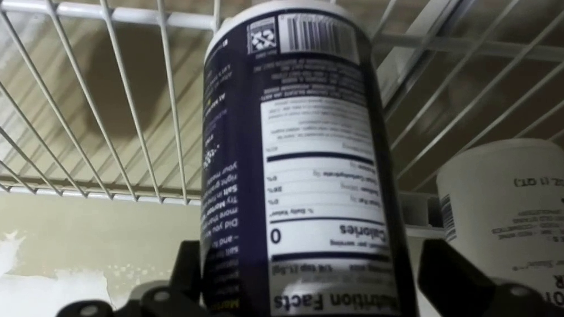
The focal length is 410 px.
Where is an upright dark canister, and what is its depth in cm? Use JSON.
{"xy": [295, 178], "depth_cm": 13.1}
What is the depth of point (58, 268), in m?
0.41
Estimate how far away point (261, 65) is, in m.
0.15
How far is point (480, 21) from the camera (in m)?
0.18
